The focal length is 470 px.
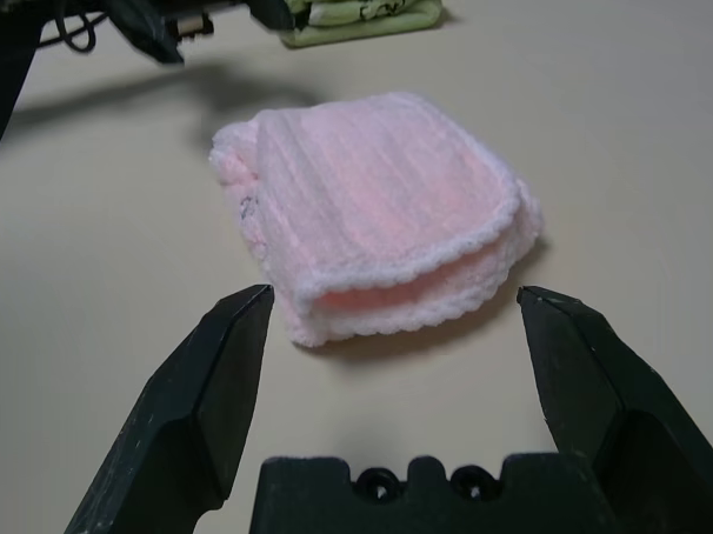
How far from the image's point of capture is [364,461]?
0.17 m

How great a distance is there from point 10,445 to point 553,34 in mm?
498

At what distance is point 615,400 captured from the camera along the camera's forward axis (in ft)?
0.26

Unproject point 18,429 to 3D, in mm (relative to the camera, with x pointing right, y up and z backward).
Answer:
(-133, -64, -178)

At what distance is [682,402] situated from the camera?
17.5cm

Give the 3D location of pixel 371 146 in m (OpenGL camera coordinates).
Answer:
(0.007, 0.063, -0.243)

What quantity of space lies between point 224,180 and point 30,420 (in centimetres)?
14.7

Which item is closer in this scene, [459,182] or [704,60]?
[459,182]

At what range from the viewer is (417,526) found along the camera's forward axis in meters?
0.06

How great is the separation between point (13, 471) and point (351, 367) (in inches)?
5.16

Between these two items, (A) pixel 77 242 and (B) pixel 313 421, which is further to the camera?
(A) pixel 77 242

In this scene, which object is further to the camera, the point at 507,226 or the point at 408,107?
the point at 408,107

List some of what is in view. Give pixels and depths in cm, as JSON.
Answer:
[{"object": "folded towel", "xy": [370, 202], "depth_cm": 21.2}]

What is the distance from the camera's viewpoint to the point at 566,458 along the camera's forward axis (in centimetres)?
6.8

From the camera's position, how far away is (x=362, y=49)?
0.43 meters

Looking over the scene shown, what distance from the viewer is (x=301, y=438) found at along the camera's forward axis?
17.2 centimetres

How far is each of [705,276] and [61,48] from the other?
59.0cm

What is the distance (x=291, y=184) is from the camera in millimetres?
217
